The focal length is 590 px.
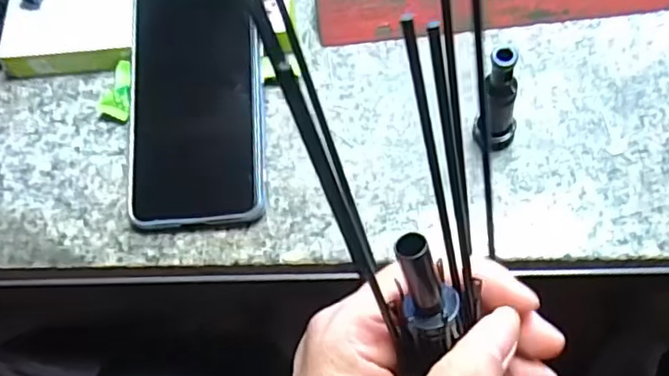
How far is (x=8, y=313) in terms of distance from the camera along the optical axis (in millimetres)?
685

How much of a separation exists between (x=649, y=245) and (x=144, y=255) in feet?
0.907

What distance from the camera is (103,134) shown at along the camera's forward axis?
383mm

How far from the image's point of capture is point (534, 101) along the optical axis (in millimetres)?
351

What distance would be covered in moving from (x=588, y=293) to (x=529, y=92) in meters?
0.533

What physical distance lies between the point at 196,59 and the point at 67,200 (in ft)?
0.362

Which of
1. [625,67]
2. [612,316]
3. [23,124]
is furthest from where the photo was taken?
[612,316]

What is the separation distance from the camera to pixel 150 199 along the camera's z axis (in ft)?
1.129

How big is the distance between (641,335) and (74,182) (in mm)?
707

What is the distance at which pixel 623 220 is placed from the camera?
30.6 centimetres

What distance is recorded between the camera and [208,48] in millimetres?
367

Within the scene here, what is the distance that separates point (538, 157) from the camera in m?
0.333

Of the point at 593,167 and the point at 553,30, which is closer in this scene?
the point at 593,167

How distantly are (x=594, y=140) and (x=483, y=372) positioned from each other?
0.210 meters

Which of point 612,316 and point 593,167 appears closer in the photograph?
point 593,167

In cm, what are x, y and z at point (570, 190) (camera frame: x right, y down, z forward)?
(13.4, 0.1, 32.1)

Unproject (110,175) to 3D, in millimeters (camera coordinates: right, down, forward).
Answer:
(-129, -6, 368)

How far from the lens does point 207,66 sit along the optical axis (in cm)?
36.5

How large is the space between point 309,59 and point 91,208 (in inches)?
6.15

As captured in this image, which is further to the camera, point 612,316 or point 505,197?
point 612,316

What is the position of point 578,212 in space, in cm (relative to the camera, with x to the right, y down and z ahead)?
(13.6, 1.3, 31.4)

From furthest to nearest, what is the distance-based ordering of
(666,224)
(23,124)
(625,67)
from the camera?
(23,124), (625,67), (666,224)

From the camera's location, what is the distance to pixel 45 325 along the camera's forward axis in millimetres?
706
